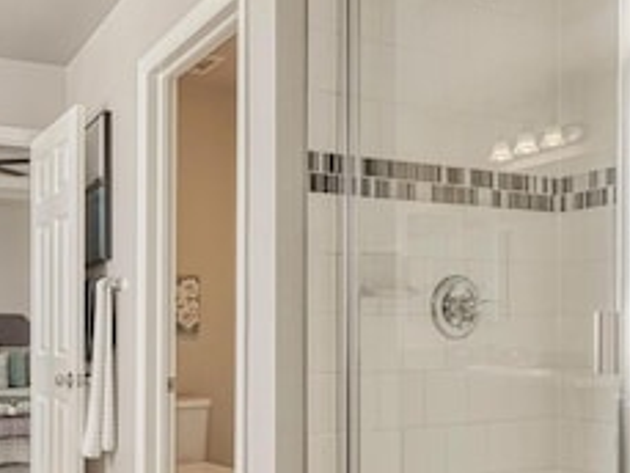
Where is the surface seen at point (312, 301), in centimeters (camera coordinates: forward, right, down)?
(202, -2, 17)

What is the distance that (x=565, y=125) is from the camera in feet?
7.08

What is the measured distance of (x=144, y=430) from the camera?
2.65 m

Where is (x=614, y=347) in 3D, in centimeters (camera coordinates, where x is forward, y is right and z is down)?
(149, 52, 21)

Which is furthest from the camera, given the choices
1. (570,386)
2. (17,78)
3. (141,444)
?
(17,78)

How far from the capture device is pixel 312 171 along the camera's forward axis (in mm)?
2066

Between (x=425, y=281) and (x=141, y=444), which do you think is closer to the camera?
(x=425, y=281)

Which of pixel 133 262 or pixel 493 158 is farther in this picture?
pixel 133 262

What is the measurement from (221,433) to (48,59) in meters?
2.08

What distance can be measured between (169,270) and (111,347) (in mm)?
423

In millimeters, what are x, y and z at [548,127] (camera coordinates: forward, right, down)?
(2194, 576, -262)

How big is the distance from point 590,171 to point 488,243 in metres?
0.29

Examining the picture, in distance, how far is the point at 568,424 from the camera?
6.89ft

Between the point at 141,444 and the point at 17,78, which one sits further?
the point at 17,78

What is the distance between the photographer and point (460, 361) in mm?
2151

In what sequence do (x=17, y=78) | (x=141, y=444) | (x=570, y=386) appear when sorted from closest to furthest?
(x=570, y=386) < (x=141, y=444) < (x=17, y=78)

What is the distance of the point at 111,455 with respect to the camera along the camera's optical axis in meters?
2.95

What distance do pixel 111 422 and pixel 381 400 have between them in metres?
1.29

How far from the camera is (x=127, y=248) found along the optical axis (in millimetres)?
2908

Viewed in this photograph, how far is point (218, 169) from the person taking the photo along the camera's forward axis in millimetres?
4301

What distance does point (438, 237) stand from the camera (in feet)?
7.07

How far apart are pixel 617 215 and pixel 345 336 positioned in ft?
2.46

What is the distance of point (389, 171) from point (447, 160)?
0.16 meters
